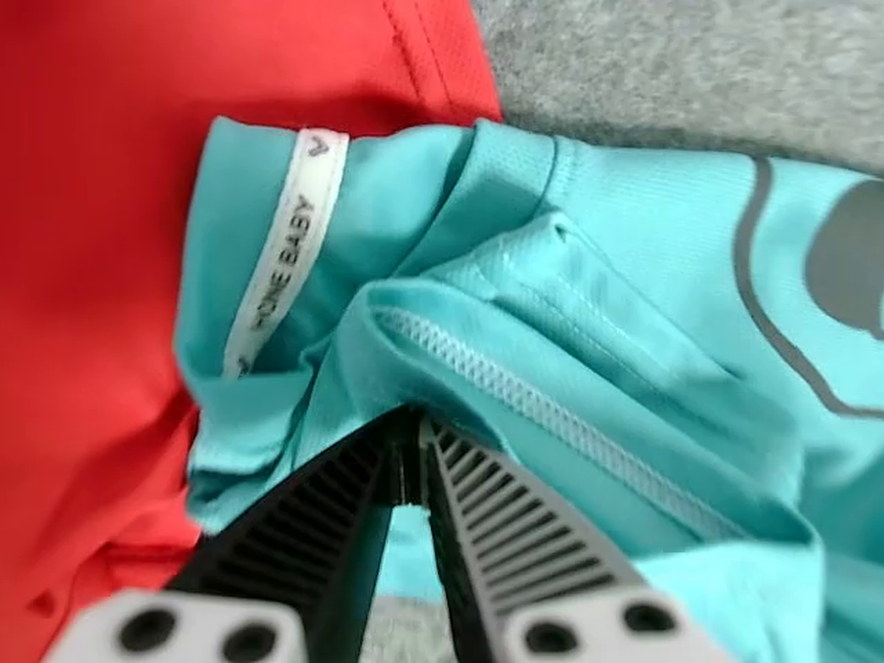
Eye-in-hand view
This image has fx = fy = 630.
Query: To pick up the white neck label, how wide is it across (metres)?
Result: 0.011
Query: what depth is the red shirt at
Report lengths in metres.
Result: 0.134
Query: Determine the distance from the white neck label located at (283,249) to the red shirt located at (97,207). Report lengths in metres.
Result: 0.040
